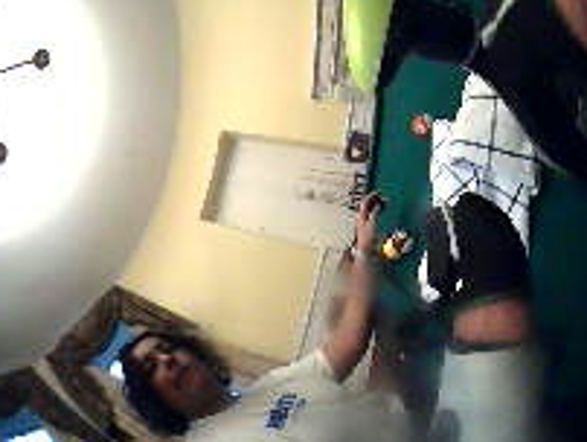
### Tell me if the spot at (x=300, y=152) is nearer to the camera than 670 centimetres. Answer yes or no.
yes

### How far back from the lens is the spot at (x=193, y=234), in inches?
approx. 130.7 inches

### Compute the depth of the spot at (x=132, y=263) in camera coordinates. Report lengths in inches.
approx. 126.0 inches

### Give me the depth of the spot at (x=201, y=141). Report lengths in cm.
approx. 362.6 centimetres

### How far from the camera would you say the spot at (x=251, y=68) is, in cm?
approx. 276.8 centimetres

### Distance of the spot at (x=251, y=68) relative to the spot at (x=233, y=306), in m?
approx. 3.355 metres

